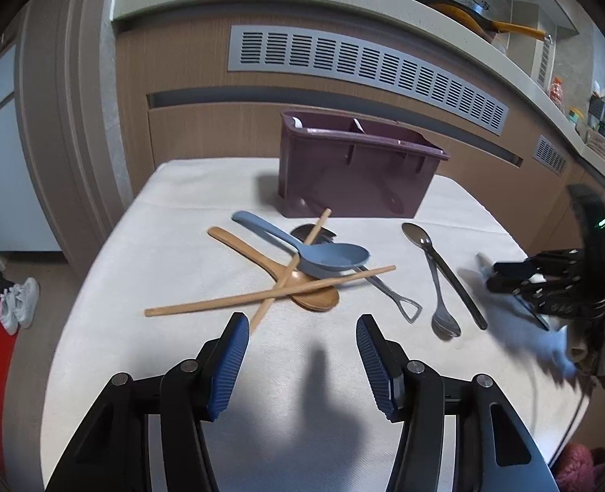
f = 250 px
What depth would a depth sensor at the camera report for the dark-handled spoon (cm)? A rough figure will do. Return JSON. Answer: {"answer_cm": 24}
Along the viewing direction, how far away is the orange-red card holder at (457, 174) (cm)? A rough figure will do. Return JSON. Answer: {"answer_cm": null}
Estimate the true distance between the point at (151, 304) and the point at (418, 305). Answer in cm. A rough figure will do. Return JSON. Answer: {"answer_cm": 23}
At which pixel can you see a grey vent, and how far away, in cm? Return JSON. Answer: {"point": [365, 65], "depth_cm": 31}
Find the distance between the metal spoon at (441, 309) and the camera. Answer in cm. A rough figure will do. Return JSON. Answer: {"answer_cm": 20}
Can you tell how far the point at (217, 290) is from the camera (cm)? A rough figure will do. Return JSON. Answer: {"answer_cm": 19}
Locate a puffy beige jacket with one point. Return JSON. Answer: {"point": null}
